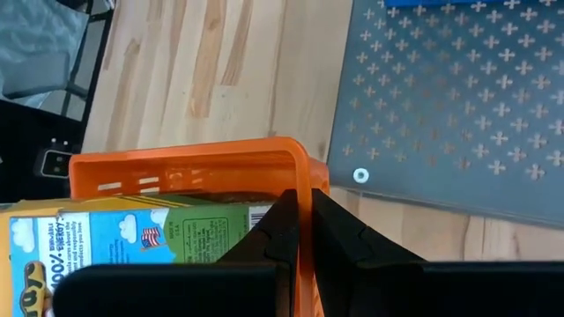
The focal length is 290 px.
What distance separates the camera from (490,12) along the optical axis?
161mm

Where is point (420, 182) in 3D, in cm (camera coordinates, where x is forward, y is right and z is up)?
(15.8, 7.7, -1.4)

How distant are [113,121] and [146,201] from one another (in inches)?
17.10

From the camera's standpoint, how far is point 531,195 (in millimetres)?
137

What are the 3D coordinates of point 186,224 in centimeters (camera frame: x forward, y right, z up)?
(12.0, -3.9, -2.8)

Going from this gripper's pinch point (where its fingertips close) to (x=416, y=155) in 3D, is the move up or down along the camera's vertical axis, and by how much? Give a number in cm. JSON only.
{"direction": "up", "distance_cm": 2.0}

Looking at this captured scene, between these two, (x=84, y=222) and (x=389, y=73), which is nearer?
(x=84, y=222)

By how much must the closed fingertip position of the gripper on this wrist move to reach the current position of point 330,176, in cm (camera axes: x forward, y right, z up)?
(7.1, 2.0, 0.7)

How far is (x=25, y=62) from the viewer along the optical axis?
31.66 inches

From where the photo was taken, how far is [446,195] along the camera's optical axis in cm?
15.1

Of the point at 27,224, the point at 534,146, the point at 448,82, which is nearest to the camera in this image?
the point at 27,224

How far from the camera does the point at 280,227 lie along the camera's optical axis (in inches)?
2.90

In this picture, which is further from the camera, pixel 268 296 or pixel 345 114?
pixel 345 114

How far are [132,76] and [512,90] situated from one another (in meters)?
0.523

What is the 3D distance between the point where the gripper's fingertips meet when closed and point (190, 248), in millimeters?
53

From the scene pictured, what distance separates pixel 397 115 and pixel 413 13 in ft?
0.221

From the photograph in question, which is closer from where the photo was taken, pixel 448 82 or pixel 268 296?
pixel 268 296

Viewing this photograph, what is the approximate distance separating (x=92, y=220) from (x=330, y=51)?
0.310 metres

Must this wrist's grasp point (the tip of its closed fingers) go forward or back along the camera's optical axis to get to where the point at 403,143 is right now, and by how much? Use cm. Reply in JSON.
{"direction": "forward", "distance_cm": 5.7}

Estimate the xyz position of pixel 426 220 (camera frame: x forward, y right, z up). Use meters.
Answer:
(0.274, 0.140, -0.061)

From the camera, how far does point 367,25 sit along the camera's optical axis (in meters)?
0.190

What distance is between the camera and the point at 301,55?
36.4cm

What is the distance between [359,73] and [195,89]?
1.001ft

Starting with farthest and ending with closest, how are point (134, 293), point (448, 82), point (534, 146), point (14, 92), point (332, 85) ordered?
point (14, 92), point (332, 85), point (448, 82), point (534, 146), point (134, 293)

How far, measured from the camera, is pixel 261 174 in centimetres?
14.0

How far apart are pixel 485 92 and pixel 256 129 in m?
0.260

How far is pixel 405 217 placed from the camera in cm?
28.2
